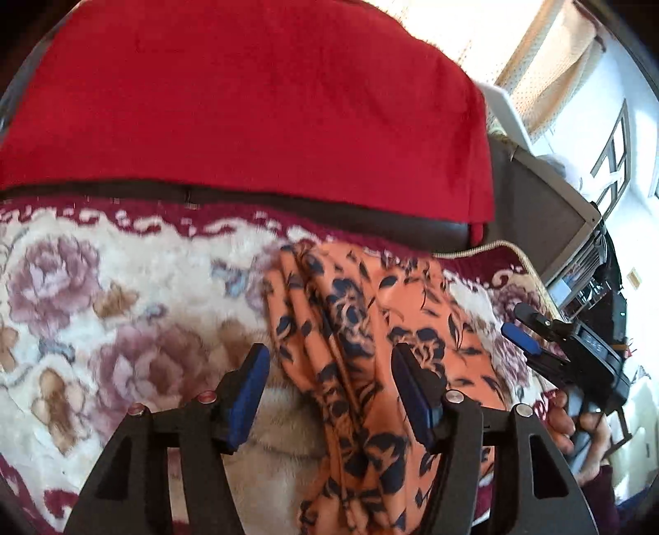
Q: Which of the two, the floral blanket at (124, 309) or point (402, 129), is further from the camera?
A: Point (402, 129)
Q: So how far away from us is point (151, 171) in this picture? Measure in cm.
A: Around 30.2 cm
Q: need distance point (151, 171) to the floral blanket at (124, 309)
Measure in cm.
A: Around 24.6 cm
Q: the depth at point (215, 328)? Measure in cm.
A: Around 21.7 cm
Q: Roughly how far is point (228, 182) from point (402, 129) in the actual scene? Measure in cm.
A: Around 36.0 cm
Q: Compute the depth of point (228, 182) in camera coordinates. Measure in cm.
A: Around 36.3 cm
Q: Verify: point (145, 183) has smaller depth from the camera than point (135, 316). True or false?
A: False
